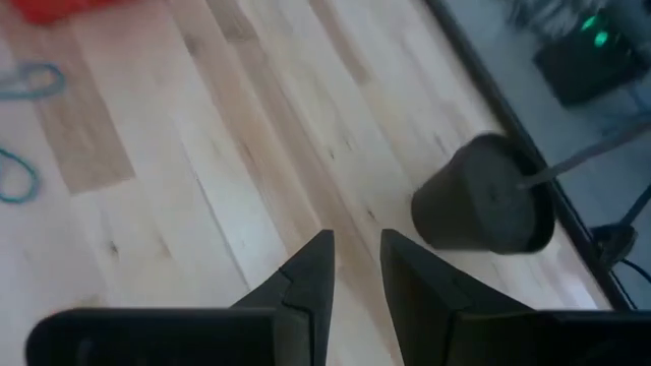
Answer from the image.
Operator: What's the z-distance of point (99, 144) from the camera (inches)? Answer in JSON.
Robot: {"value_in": 10.5}
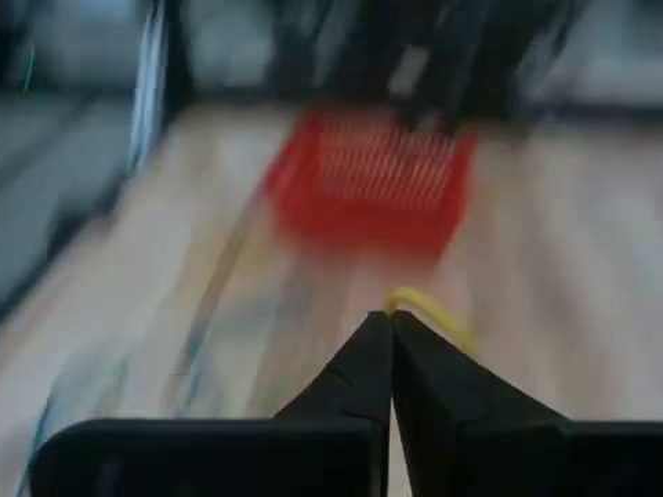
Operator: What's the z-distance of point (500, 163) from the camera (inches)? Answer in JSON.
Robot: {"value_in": 18.1}
